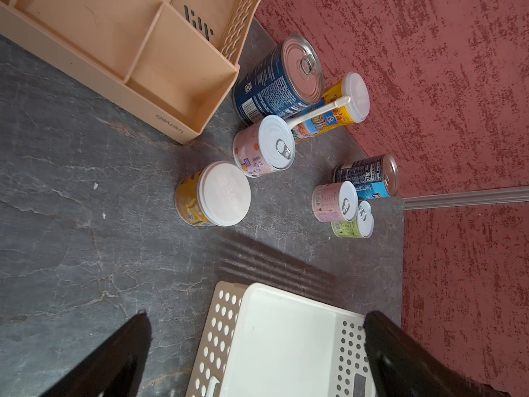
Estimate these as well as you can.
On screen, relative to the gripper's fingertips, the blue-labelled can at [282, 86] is higher.
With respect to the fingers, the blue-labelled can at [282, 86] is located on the right.
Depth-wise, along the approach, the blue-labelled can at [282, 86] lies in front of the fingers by 9.9 in.
